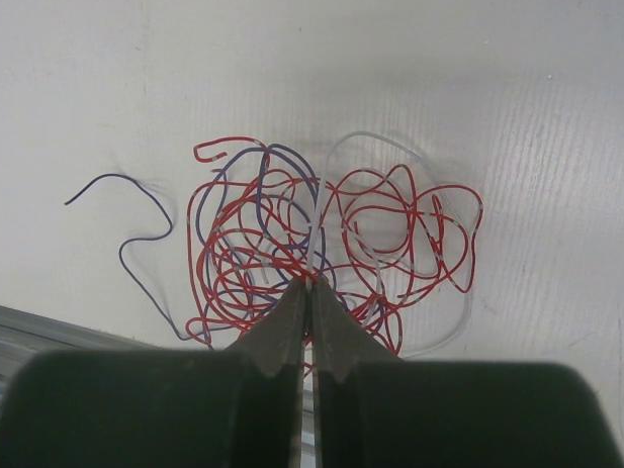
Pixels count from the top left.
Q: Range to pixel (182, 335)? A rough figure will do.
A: 31 cm
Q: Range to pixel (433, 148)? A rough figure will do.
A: 22 cm
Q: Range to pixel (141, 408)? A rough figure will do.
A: 3 cm
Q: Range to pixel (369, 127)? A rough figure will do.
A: 23 cm
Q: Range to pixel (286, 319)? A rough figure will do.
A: 10 cm
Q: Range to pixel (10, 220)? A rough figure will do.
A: 35 cm
